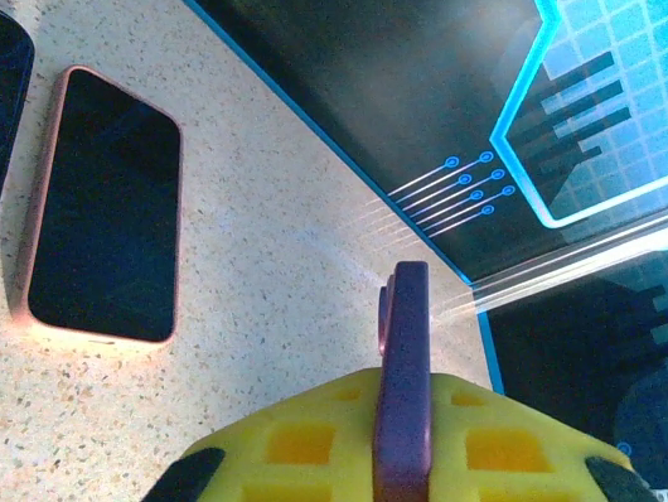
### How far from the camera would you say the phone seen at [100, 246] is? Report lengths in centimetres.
about 23.3 centimetres

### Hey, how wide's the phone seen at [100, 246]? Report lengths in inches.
about 2.9 inches

